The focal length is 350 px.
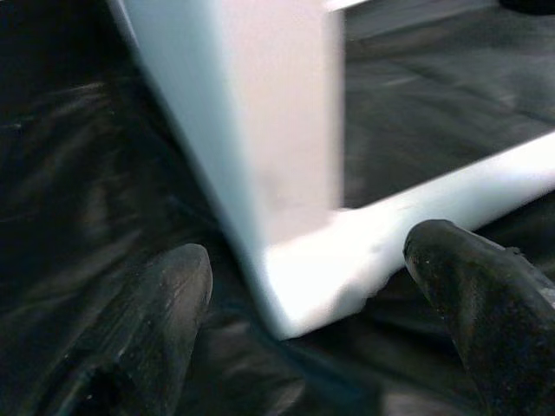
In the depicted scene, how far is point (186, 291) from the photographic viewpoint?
82 mm

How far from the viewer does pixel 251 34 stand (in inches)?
3.83

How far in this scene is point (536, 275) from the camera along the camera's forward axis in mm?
68

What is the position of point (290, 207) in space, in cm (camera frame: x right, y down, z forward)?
(0.3, 0.0, 14.8)

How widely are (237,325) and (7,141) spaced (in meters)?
0.361

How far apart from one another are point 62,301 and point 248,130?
192 mm

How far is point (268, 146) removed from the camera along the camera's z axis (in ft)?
0.399

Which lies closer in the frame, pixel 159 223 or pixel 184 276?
pixel 184 276

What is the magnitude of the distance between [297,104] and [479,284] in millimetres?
74

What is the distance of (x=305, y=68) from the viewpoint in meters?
0.109

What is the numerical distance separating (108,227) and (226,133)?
0.191 meters

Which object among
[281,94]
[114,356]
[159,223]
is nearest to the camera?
[114,356]

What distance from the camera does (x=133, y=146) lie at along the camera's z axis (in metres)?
0.346

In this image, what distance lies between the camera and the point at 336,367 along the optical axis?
0.595 ft

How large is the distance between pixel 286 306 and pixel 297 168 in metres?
0.085

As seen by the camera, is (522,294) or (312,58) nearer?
(522,294)

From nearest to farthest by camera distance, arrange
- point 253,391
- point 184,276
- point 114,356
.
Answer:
point 114,356, point 184,276, point 253,391

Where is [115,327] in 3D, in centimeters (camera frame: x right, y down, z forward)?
(-3.0, 2.2, 6.3)

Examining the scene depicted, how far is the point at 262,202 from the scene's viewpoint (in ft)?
0.454

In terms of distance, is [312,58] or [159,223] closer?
[312,58]

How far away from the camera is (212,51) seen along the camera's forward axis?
102 millimetres

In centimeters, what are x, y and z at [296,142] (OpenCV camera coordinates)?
(0.5, -2.3, 12.5)

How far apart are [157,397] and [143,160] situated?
0.944ft
